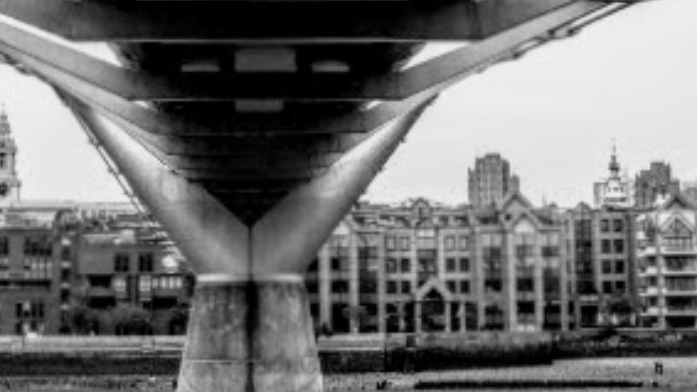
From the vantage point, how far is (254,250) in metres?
23.3

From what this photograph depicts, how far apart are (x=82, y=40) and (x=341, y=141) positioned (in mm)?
7588

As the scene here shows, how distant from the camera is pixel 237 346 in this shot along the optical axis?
22.9 meters

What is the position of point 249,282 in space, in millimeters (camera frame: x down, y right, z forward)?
(1265, -1448, 23260)

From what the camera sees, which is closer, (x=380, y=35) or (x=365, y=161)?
(x=380, y=35)

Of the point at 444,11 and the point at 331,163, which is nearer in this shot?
the point at 444,11

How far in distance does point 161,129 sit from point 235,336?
421 cm

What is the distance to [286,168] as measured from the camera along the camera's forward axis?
2225 centimetres

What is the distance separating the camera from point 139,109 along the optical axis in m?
19.4

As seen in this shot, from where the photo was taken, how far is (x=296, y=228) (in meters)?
23.5

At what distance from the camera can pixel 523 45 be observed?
1731 centimetres

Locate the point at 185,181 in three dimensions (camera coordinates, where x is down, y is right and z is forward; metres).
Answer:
(-0.22, -2.43, 23.64)

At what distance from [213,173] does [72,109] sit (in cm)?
223

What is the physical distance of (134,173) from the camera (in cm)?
2362

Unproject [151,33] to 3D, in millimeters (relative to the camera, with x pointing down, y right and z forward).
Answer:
(-1512, -1832, 14655)

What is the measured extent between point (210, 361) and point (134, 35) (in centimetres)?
911

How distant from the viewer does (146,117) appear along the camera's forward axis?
19.5 m

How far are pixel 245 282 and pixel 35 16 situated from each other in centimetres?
958

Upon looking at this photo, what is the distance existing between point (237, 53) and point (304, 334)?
740 cm

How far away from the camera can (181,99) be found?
58.2 feet
